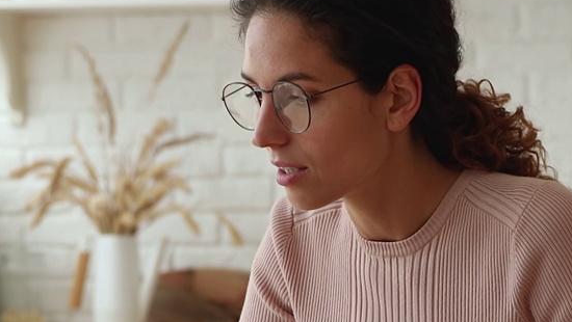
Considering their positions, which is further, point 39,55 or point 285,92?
point 39,55

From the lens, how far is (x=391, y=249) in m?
1.77

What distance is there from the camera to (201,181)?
3.69 meters

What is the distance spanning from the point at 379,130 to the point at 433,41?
0.42ft

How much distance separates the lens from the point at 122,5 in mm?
3551

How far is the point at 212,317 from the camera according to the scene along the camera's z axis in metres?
3.51

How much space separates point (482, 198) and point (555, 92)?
1731mm

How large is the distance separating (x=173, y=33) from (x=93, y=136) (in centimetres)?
33

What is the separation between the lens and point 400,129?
5.75 ft

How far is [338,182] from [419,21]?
8.5 inches

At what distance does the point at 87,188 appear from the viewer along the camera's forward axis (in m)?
3.64

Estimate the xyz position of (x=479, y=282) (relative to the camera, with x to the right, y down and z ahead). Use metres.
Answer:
(0.22, 0.14, 1.70)

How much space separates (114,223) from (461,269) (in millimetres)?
1914

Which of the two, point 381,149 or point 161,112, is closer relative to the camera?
point 381,149

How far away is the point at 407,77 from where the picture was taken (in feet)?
5.71

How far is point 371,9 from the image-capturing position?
5.58 feet

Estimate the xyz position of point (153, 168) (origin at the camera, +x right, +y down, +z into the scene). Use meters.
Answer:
(-0.32, 0.02, 3.68)

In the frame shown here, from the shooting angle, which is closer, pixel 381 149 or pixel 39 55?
pixel 381 149

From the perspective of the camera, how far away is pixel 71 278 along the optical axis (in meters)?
3.78

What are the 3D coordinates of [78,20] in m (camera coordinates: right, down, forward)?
(-0.51, -0.35, 3.78)

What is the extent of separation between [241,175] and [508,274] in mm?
2020
